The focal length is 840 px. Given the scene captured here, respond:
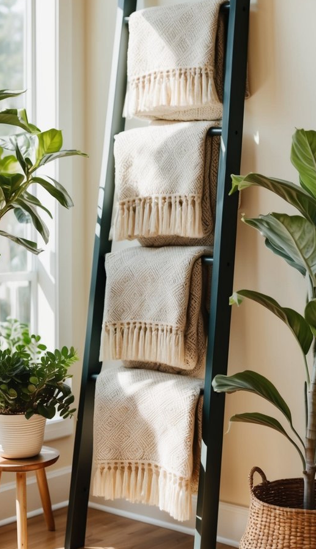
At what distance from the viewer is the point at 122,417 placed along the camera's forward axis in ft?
9.40

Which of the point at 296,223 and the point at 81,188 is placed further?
the point at 81,188

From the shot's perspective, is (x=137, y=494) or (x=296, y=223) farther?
(x=137, y=494)

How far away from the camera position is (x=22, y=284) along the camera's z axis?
336cm

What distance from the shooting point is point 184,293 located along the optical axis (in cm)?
271

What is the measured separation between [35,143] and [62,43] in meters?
0.68

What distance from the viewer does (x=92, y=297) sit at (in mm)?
3034

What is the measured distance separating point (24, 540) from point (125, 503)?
577mm

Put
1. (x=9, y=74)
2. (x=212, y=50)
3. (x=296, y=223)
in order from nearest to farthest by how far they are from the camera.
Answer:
(x=296, y=223) → (x=212, y=50) → (x=9, y=74)

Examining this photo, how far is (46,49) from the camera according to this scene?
327 centimetres

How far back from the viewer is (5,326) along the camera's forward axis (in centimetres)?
329

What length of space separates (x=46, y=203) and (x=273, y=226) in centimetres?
130

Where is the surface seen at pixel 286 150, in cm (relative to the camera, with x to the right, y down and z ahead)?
(42, -41, 274)

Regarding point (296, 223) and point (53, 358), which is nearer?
point (296, 223)

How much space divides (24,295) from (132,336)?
0.69 m

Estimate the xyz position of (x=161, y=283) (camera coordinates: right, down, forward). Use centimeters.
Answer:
(1, 3, 279)

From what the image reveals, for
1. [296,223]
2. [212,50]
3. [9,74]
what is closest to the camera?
[296,223]

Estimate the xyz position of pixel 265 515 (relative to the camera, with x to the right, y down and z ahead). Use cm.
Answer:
(30, 66, 236)

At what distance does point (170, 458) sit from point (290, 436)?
0.41 metres

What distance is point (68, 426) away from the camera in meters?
3.38

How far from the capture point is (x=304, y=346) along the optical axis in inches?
93.3

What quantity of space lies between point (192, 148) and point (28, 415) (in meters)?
1.03

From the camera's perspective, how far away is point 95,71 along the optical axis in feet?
10.9
